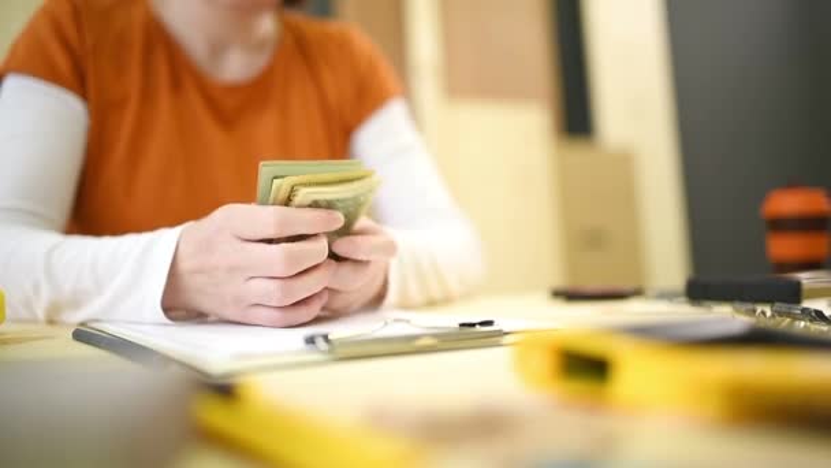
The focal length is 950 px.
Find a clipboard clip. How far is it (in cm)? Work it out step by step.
Pixel: (406, 341)
Opposite edges: (306, 345), (505, 333)
Size in the image = √((505 − 306)² + (345 − 333)²) = 199 px
Physical size ≈ 11.8 cm
Distance = focal length × physical size ÷ size in the image = 950 × 11.8 ÷ 199 = 56.3 cm
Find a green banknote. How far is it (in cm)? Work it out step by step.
Pixel: (319, 188)
Opposite edges: (257, 181), (373, 195)
Size in the image = √((373 − 257)² + (195 − 181)²) = 117 px
Physical size ≈ 7.9 cm
Distance = focal length × physical size ÷ size in the image = 950 × 7.9 ÷ 117 = 64.1 cm
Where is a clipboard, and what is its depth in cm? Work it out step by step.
Pixel: (302, 356)
Opposite edges: (77, 340), (507, 335)
Size in the image = √((507 − 77)² + (340 − 335)²) = 430 px
Physical size ≈ 25.4 cm
Distance = focal length × physical size ÷ size in the image = 950 × 25.4 ÷ 430 = 56.1 cm
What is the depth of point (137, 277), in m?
0.720
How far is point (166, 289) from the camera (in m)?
0.716
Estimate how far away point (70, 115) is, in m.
0.917
